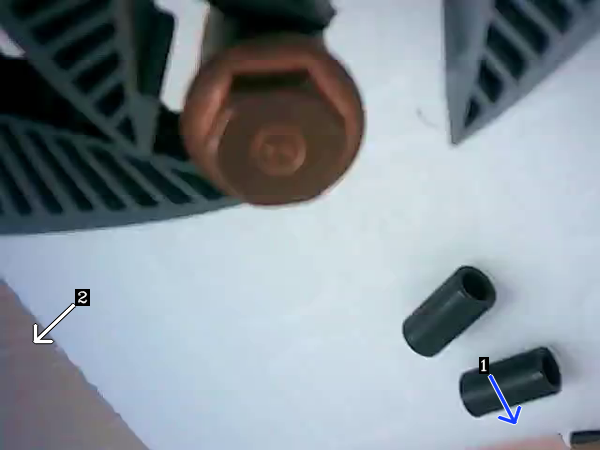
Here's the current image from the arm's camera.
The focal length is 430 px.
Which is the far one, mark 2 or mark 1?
Mark 1
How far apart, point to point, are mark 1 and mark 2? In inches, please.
~11.8 inches
